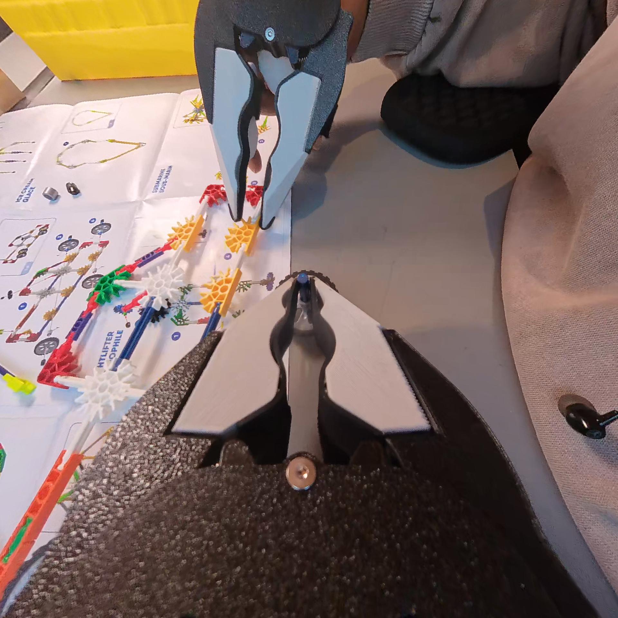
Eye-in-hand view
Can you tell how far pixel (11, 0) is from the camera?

290 mm

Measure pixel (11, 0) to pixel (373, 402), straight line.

556 mm

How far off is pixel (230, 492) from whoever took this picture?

49 mm

